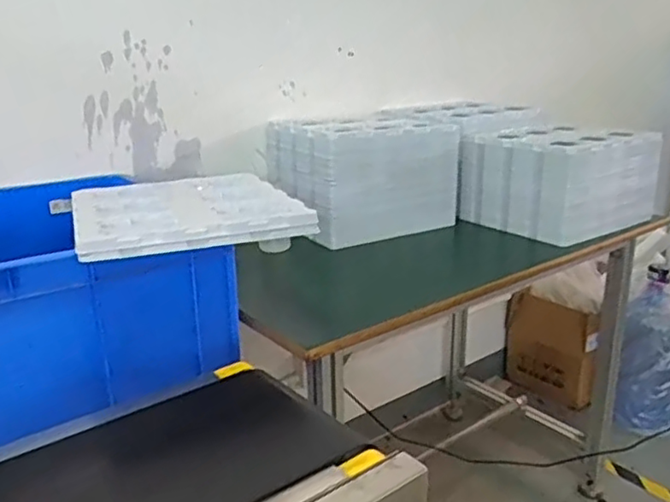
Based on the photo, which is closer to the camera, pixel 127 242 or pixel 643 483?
pixel 127 242

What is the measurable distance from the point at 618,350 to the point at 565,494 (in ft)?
1.307

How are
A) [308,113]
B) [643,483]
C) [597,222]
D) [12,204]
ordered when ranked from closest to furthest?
1. [12,204]
2. [597,222]
3. [308,113]
4. [643,483]

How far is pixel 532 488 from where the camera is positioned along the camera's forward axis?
1.619 meters

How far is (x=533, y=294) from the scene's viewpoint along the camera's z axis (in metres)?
2.098

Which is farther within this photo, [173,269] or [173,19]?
[173,19]

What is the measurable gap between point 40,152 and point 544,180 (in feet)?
3.135

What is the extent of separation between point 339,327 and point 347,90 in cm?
58.9

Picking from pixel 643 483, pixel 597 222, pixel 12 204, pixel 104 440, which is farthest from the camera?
pixel 643 483

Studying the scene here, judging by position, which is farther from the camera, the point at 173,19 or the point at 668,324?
the point at 668,324

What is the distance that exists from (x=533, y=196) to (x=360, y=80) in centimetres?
58.2

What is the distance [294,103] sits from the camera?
143.5 cm

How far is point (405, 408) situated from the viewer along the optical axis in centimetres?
188.2

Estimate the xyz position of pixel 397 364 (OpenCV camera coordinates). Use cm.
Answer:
(18.3, 33.2, 183.9)

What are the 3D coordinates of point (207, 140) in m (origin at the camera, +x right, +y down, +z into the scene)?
(-0.269, -0.233, 1.331)

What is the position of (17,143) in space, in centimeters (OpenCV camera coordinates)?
(-56.9, -19.2, 113.2)

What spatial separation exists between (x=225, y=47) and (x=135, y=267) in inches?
25.45

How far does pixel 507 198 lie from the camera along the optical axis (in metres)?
1.316

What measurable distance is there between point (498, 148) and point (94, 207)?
0.804 meters

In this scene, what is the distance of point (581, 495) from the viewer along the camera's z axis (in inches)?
62.37

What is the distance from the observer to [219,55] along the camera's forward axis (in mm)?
1279

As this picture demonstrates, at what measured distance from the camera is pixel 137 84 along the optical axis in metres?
1.208

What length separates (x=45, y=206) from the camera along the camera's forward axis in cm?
113.4
